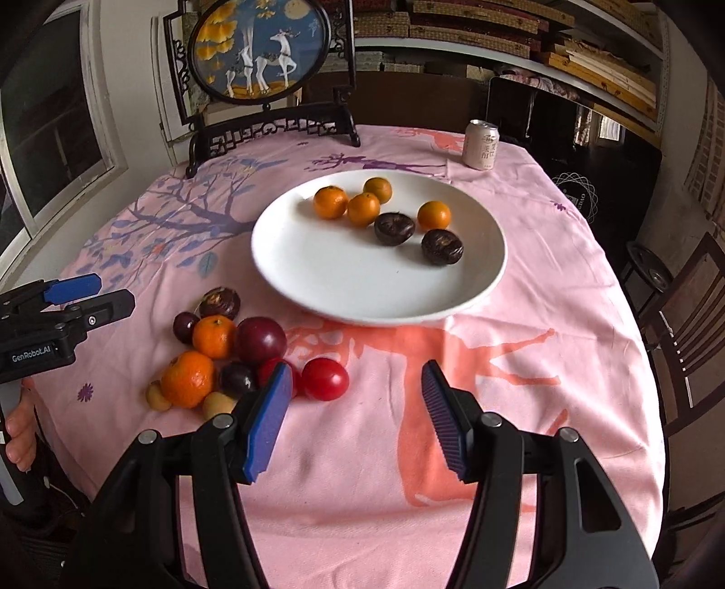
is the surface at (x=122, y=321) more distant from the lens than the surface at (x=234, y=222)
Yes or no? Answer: No
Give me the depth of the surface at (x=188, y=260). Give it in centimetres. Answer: About 28.9 centimetres
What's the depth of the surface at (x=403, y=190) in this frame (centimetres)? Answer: About 34.3 centimetres
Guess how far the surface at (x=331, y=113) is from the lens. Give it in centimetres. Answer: About 52.7 centimetres
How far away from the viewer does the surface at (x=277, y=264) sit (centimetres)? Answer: About 25.3 centimetres
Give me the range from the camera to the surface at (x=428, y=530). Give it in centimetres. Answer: About 11.3 centimetres
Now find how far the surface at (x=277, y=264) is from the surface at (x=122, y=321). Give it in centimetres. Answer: About 19.7 centimetres
